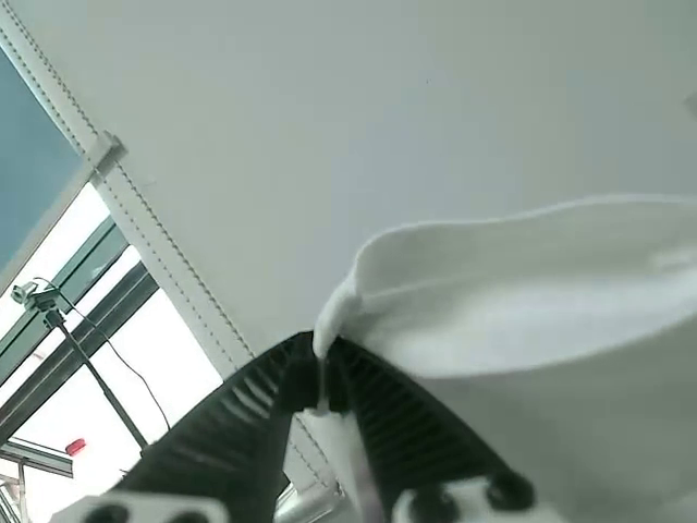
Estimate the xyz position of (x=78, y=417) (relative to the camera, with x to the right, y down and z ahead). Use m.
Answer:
(-0.716, 0.414, 1.320)

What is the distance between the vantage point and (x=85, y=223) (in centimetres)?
107.9

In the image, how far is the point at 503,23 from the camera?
42.9 centimetres

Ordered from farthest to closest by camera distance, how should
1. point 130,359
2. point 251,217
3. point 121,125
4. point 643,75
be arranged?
point 130,359 → point 121,125 → point 251,217 → point 643,75

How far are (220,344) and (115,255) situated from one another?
712mm

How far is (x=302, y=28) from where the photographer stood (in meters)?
0.489

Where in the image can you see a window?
(64, 361)

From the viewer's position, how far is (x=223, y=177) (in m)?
0.515

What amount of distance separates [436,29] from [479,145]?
115 millimetres

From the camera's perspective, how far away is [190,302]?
20.65 inches

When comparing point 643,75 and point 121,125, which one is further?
point 121,125

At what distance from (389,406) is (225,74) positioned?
49.1 centimetres

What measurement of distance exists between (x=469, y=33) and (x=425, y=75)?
0.169ft

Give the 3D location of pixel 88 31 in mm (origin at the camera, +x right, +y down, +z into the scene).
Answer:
(-301, -271, 575)

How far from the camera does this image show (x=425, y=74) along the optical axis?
44.9 centimetres

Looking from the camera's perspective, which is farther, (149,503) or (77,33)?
(77,33)

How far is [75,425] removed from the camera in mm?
1325

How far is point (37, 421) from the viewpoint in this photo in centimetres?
137.5
